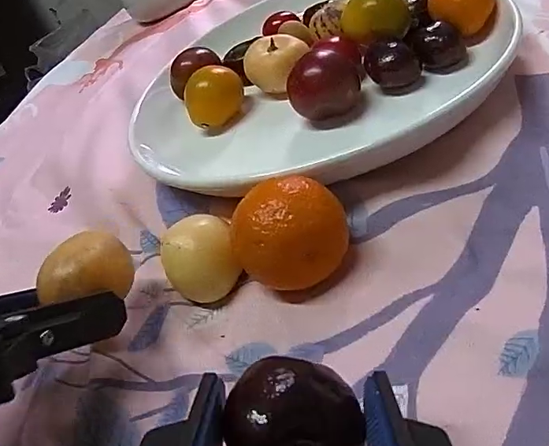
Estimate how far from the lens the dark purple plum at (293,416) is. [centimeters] 10.7 cm from the camera.
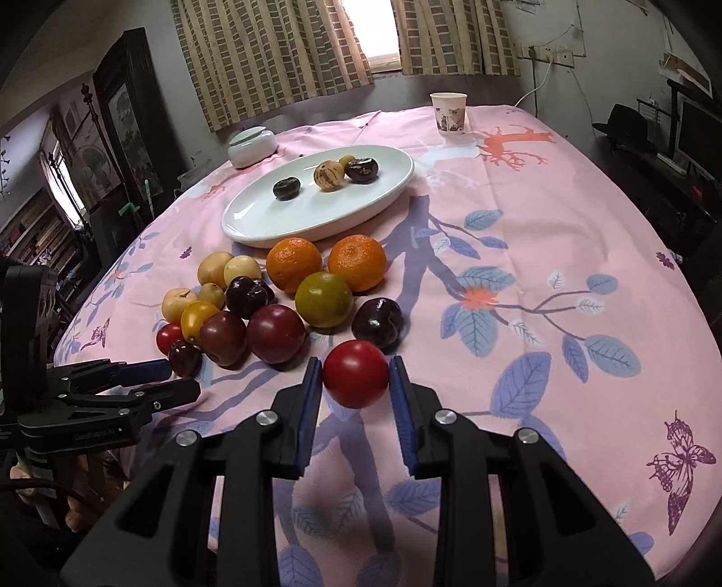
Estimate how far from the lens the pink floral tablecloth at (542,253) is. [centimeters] 19.1 cm from the camera.
